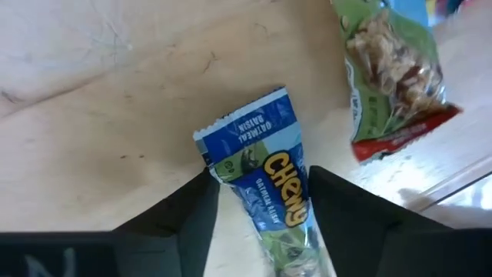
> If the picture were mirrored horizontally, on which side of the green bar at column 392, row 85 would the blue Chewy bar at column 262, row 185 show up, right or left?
right
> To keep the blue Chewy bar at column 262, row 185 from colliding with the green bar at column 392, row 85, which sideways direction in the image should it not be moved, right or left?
right
